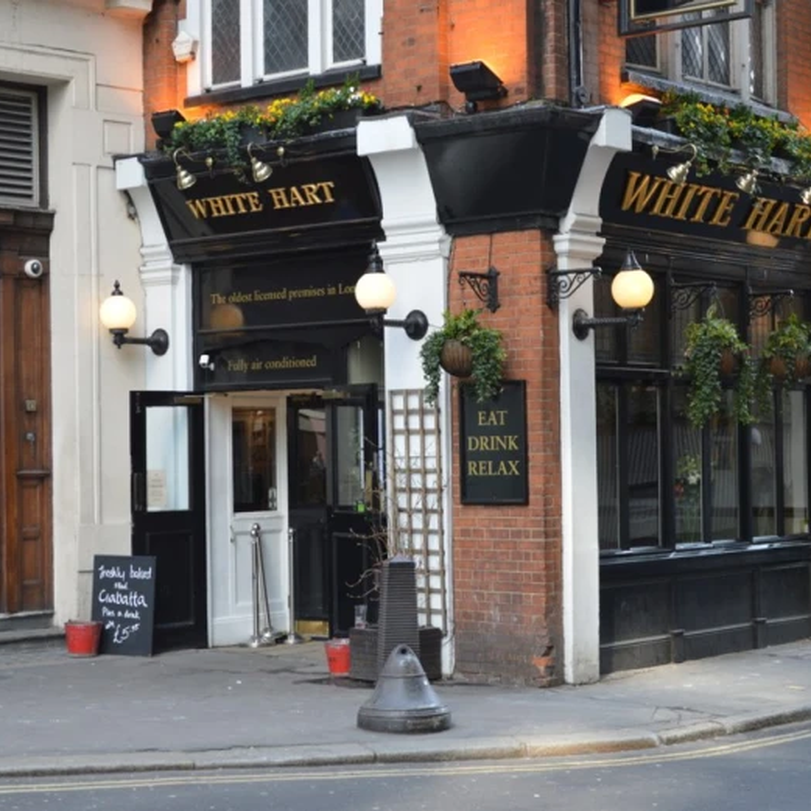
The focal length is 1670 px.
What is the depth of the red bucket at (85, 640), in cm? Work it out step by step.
Edges: (65, 638), (100, 638)
Actual size ≈ 31.1 cm
Apparent size = 100 − 65 = 35 px
Distance = focal length × actual size ÷ apparent size = 1670 × 31.1 ÷ 35 = 1483.9 cm
